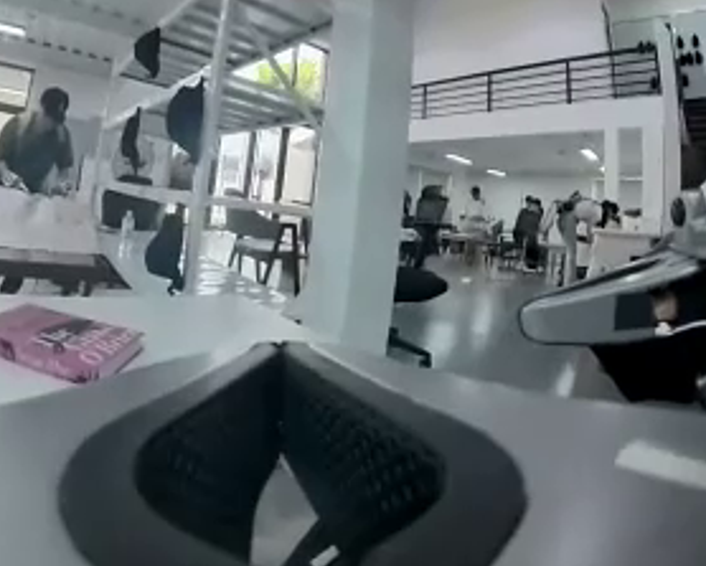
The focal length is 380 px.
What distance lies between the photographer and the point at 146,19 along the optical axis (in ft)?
10.115

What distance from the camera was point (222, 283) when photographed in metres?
1.886

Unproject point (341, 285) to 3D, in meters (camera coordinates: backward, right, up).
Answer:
(-1.289, -0.036, -0.010)

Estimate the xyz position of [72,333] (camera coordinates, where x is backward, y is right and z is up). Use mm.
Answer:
(-524, -428, -106)

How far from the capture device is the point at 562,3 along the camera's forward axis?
547.7 cm

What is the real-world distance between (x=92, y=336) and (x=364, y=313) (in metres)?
0.929

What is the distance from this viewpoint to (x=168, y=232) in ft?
3.569

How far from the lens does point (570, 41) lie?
564.1 cm

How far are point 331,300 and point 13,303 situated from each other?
0.922 m

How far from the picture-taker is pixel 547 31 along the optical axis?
18.883 ft

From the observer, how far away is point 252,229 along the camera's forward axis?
2.232 metres

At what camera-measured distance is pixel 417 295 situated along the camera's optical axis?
6.307ft

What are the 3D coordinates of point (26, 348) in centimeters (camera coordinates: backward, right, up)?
(-44.9, -45.1, -12.7)

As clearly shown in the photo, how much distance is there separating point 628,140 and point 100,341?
7.651 m

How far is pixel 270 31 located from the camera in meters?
1.542

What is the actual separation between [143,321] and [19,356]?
12.02 inches
